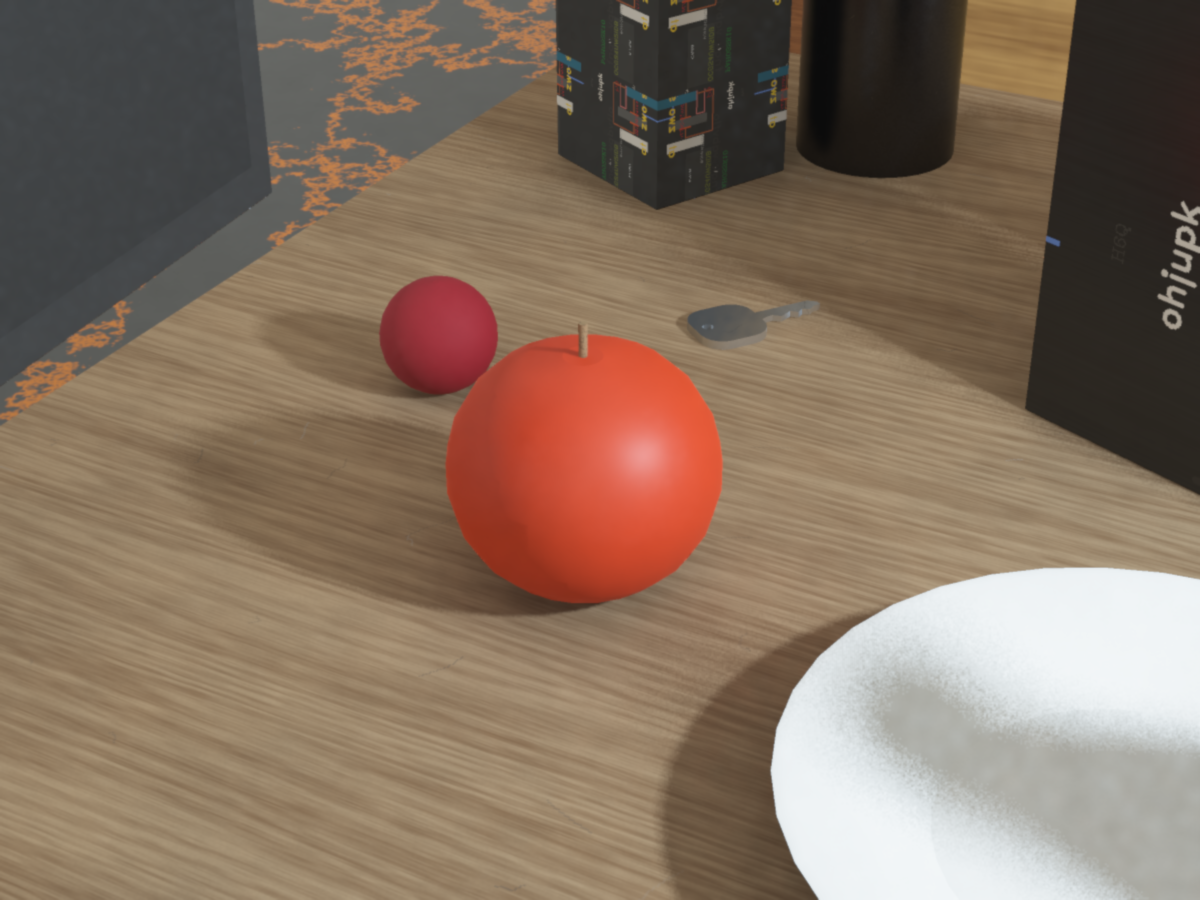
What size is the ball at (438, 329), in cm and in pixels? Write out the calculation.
Real size ≈ 3.9 cm
Edges: (438, 276), (438, 394)
Size in the image = 394 − 276 = 118 px
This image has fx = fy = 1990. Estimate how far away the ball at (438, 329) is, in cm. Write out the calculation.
Depth = focal length × real size / size in the image = 1990 × 3.9 / 118 = 65.8 cm
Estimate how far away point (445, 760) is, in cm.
51.6
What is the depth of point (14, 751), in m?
0.52
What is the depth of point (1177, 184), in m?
0.59
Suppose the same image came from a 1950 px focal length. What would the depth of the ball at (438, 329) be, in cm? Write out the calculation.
Depth = focal length × real size / size in the image = 1950 × 3.9 / 118 = 64.4 cm
